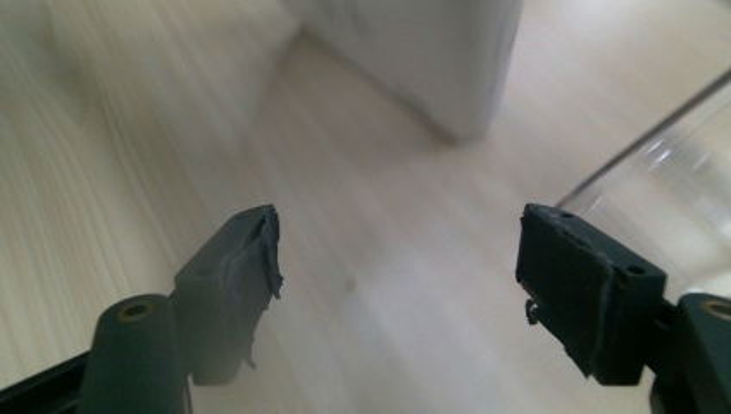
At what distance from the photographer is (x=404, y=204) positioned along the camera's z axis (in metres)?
0.214

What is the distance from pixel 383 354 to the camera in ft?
0.571

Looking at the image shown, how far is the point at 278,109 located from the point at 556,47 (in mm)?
225

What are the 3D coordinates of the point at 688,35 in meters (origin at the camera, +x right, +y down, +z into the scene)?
(0.275, -0.145, 0.316)

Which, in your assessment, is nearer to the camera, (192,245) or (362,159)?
(192,245)

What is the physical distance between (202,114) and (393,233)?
0.140 metres

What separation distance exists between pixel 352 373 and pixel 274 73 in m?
0.195

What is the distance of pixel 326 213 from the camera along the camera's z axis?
0.207 m

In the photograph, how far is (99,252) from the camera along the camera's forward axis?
18.5 centimetres

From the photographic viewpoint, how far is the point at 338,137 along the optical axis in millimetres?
233

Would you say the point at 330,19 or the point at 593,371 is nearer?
the point at 593,371

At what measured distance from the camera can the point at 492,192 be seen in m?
0.223

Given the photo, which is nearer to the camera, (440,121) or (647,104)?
(440,121)

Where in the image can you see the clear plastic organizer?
[664,173]

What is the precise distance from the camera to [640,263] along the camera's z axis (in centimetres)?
6.8

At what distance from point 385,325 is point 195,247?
0.339ft

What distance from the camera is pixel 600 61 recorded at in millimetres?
292

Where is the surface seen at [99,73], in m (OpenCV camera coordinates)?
(-0.171, -0.086, 0.239)
